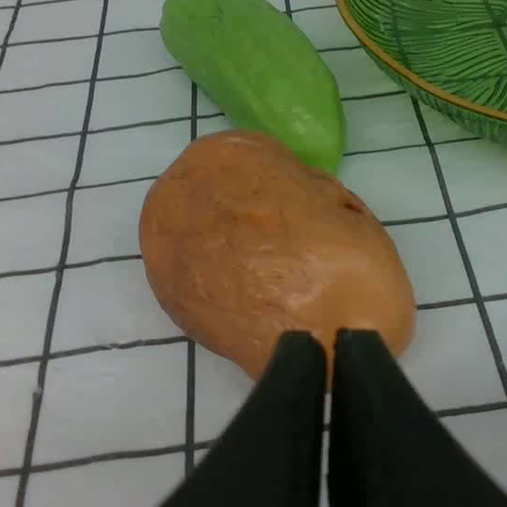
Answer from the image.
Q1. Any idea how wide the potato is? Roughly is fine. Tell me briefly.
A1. Around 6 cm, I'd say.

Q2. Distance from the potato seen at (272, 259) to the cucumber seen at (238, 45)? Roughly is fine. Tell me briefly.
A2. Roughly 13 cm in a straight line.

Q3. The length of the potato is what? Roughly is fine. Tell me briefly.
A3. I'd put the potato at 9 cm.

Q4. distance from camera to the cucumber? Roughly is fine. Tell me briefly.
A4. About 33 cm from the camera.

